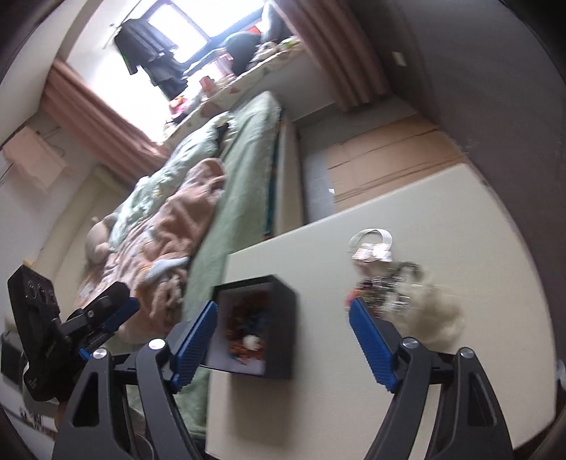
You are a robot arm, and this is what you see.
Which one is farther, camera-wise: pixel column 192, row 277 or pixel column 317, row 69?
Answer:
pixel column 317, row 69
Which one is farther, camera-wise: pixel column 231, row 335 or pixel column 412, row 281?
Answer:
pixel column 231, row 335
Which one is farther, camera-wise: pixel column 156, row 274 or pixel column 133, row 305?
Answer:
pixel column 156, row 274
